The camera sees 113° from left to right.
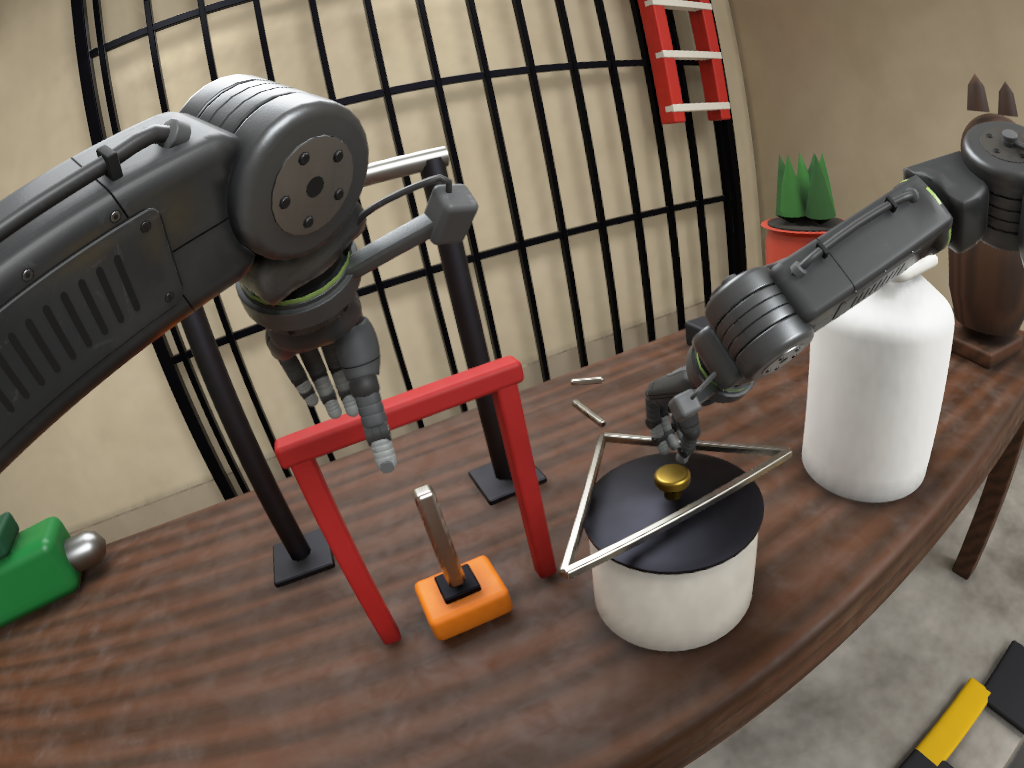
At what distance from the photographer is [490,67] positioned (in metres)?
1.829

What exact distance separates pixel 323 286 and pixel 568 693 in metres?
0.452

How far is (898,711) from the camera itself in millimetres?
852

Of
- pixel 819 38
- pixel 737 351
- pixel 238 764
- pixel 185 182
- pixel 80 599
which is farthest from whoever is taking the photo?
pixel 819 38

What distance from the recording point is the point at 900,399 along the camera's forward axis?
0.505 m

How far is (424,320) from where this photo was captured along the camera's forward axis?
6.838 feet

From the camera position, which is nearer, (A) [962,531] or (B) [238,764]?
(B) [238,764]

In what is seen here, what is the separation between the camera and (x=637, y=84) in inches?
82.40

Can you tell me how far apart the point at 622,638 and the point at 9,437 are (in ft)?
1.801

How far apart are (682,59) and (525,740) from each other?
247.2 centimetres

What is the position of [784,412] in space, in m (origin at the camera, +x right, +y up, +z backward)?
(0.479, -0.050, -0.827)

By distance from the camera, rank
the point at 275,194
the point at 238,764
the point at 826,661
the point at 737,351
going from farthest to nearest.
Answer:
the point at 826,661 > the point at 238,764 > the point at 737,351 > the point at 275,194

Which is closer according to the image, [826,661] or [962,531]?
[826,661]

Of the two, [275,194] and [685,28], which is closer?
[275,194]

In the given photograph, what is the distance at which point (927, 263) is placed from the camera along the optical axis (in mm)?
482

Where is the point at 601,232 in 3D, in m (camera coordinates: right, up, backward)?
(0.386, 0.653, -2.154)

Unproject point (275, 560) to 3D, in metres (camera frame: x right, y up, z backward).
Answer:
(-0.366, -0.273, -0.716)

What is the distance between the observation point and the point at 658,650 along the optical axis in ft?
1.574

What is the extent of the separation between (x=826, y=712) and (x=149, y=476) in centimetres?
248.9

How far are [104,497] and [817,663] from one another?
8.104 feet

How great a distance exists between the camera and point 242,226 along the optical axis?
16.2 cm

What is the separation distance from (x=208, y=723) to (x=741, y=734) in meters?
1.140

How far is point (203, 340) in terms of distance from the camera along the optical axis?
563mm
